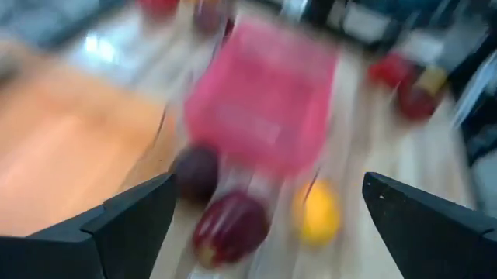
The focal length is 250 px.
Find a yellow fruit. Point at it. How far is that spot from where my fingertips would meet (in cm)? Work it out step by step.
Where the fingertips would meet: pixel (273, 185), depth ~ 11.0 cm
Yellow fruit: pixel (316, 211), depth ~ 29.5 cm
Forward = object depth - fingertip depth = 29.5 - 11.0 = 18.5 cm
Right of the fingertips ~ 6.8 cm
Down from the fingertips ~ 6.4 cm
Straight-line distance = sqrt(forward**2 + right**2 + down**2) = sqrt(18.5**2 + 6.8**2 + 6.4**2) = 20.7 cm
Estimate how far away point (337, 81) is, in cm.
52.8
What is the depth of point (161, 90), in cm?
40.4
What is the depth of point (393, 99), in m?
0.536
